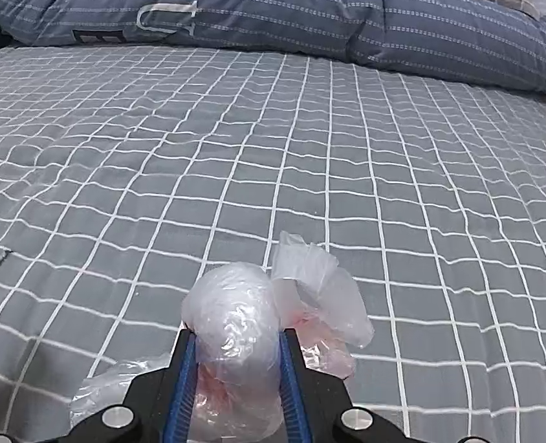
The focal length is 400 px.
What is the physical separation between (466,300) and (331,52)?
664mm

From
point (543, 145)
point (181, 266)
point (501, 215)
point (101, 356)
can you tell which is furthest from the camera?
point (543, 145)

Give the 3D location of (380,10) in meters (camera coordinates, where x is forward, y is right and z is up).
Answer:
(0.728, 0.230, 0.438)

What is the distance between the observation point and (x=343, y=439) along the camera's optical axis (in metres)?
0.070

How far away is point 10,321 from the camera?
0.790 ft

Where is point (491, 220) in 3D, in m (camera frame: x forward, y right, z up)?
(0.384, 0.235, 0.004)

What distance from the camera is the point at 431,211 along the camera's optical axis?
38.2cm

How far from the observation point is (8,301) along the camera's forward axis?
9.98 inches

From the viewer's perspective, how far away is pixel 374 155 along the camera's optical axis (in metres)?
0.470

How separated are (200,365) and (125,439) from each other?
0.047 m

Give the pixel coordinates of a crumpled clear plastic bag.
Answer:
(251,342)

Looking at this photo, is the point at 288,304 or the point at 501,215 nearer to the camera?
the point at 288,304

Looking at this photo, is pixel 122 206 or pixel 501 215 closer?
pixel 122 206

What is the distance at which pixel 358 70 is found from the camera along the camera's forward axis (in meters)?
0.785

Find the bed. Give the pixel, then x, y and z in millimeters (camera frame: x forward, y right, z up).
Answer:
(296,187), at (396, 24, 34)

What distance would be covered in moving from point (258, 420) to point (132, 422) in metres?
0.054

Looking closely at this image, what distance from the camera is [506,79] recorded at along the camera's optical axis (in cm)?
77.9

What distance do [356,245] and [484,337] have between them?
0.133 m

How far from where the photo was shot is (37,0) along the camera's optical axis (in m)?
0.814
